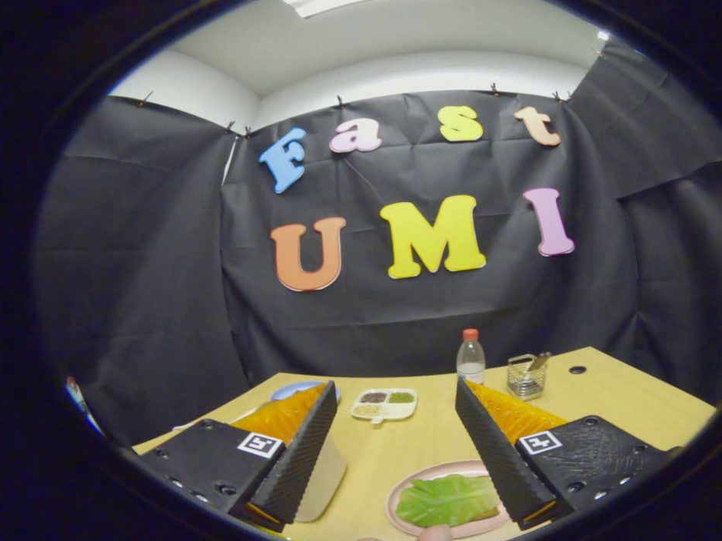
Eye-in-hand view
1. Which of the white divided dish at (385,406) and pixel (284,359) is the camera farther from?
pixel (284,359)
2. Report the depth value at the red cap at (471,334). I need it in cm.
46.4 cm
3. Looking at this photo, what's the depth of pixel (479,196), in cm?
82.5 cm
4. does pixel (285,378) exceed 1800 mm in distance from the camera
no
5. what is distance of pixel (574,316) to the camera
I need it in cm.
67.8 cm
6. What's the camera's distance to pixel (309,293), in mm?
945 mm
